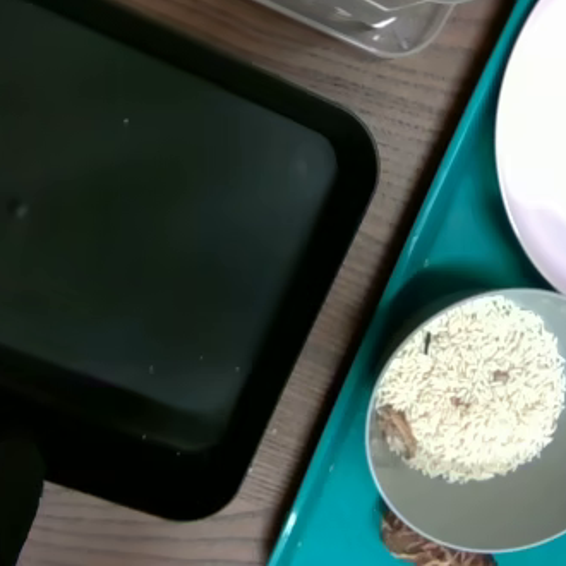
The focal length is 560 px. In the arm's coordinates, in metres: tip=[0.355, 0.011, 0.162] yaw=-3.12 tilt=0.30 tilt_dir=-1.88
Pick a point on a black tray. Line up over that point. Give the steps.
Black tray: at (16, 206)
Spot straight below the gripper: (270, 270)
Offset right in the image ≈ -0.110 m
Offset up in the image ≈ 0.029 m
Image right, in the arm's axes = (cos(yaw), sin(yaw)) = (cos(-3.12), sin(-3.12)) = (-1.000, -0.022)
Image up, in the arm's axes = (-sin(yaw), cos(yaw)) = (0.022, -1.000)
Move = offset right × image right + offset up × image up = -0.110 × (-1.000, -0.022) + 0.029 × (0.022, -1.000) = (0.111, -0.027) m
New position = tip + move = (0.355, 0.011) + (0.111, -0.027) = (0.466, -0.016) m
Length of the move = √(0.111² + (-0.027)²) = 0.114 m
Already lined up (within 0.02 m)? 0.114 ≥ 0.02, so no
